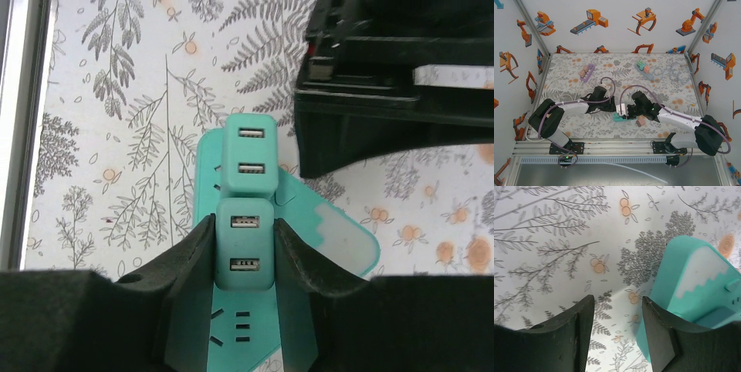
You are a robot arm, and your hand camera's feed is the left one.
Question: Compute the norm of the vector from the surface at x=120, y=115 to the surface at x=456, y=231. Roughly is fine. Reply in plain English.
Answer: About 301 mm.

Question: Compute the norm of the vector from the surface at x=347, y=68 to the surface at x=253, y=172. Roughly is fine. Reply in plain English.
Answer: About 62 mm.

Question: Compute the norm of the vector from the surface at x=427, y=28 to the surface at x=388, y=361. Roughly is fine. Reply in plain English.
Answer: About 128 mm.

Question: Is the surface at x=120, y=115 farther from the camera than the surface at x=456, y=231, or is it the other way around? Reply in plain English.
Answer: My answer is the surface at x=456, y=231.

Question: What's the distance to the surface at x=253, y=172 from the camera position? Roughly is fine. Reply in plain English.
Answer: The camera is 137 mm from the surface at x=253, y=172.

